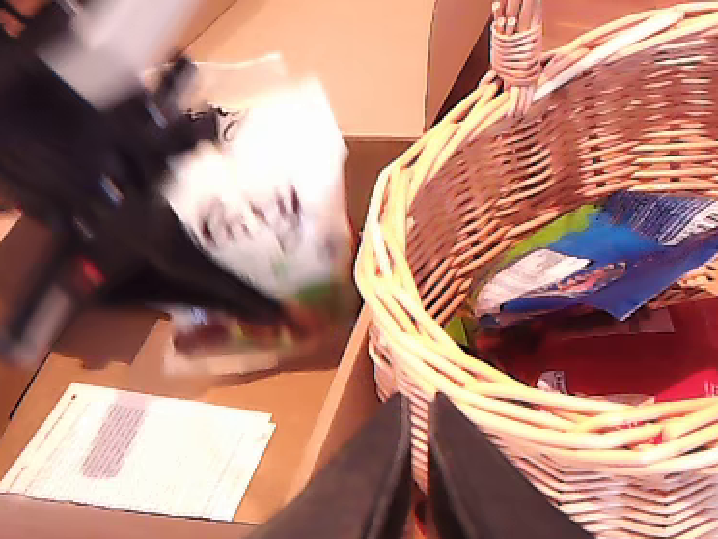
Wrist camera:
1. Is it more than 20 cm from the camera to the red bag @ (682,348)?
yes
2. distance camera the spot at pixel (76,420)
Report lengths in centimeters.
about 42.0 cm
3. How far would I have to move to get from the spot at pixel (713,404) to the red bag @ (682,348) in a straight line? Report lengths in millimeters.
about 99 mm
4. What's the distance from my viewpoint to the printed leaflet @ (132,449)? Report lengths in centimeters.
about 40.1 cm
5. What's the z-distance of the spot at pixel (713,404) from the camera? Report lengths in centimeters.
about 22.4 cm
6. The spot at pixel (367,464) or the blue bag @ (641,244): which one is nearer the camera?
the spot at pixel (367,464)
